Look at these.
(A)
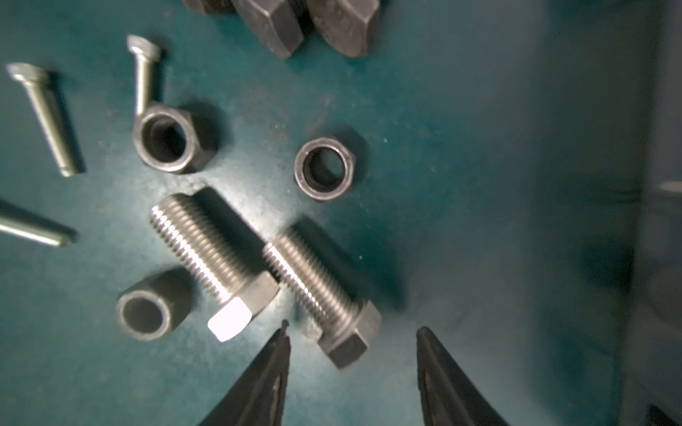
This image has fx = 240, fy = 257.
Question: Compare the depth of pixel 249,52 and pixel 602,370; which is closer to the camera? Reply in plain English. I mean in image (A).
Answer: Pixel 249,52 sits closer.

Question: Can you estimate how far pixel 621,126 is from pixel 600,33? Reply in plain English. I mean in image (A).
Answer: About 3.5 cm.

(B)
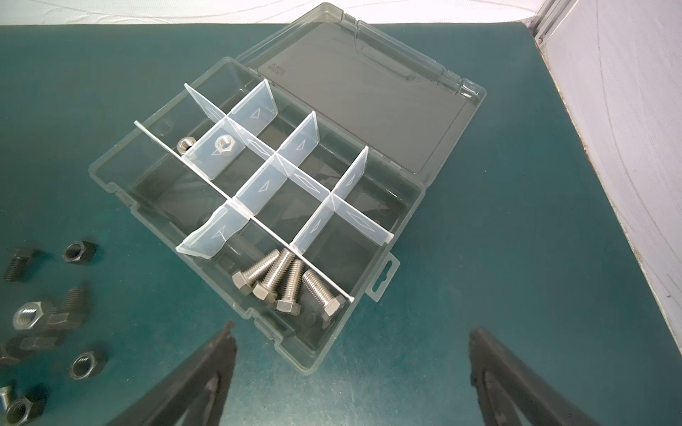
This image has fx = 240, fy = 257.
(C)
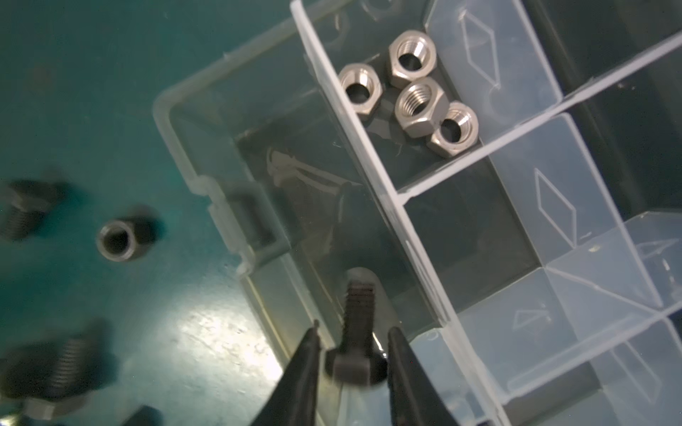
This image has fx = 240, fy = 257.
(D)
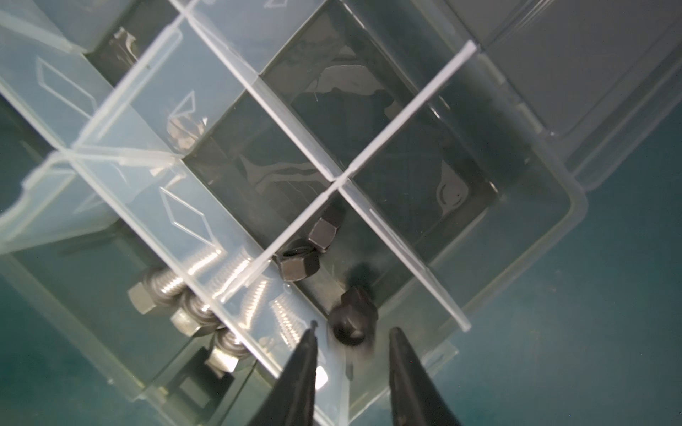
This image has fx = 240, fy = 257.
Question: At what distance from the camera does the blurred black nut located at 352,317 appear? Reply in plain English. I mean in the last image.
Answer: Roughly 13.2 cm.

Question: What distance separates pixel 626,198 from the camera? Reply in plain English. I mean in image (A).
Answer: About 10.2 cm.

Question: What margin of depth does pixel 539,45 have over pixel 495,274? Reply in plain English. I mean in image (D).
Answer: 2.3 cm farther.

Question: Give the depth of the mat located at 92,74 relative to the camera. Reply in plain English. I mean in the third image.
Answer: Approximately 14.4 cm.

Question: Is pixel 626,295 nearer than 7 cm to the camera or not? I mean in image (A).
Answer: No

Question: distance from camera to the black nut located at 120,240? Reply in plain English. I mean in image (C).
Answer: The depth is 13.5 cm.

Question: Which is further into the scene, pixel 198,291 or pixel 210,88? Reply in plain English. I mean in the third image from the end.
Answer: I'd go with pixel 210,88.

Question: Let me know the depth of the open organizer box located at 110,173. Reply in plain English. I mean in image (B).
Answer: Maybe 26.5 cm.

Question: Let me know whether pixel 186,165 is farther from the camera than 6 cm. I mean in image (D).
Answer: Yes

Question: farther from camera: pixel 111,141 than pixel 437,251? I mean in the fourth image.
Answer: No

